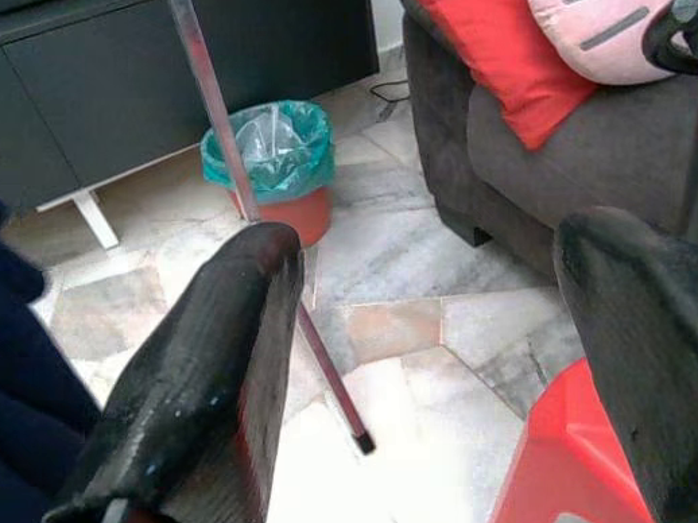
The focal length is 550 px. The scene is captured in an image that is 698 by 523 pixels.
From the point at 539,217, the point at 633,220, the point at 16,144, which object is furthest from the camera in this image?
the point at 16,144

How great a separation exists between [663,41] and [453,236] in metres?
0.817

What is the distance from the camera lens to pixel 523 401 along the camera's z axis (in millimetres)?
801

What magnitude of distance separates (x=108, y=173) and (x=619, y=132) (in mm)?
904

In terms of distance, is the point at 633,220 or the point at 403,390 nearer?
the point at 633,220

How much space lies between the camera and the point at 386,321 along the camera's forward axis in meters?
0.944

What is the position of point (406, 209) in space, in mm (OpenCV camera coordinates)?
(124, -111, 1142)

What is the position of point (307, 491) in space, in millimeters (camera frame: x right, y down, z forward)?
(-56, 320, 759)

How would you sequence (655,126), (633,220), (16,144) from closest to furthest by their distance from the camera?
(633,220), (655,126), (16,144)

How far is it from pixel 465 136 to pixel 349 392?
0.450 m

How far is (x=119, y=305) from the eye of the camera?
1.068m

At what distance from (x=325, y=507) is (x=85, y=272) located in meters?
0.743

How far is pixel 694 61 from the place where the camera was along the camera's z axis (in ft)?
0.809

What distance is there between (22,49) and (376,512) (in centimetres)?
91.4

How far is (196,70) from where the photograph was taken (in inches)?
23.11

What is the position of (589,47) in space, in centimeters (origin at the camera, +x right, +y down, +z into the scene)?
(26.9, -23.9, 58.9)

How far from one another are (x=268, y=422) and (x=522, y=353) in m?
0.843

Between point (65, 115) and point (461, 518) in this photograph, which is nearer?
point (461, 518)

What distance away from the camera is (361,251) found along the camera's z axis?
1.077 metres

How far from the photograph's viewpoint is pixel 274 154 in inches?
41.05

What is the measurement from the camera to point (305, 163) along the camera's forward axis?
95.2 centimetres

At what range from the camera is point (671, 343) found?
65mm
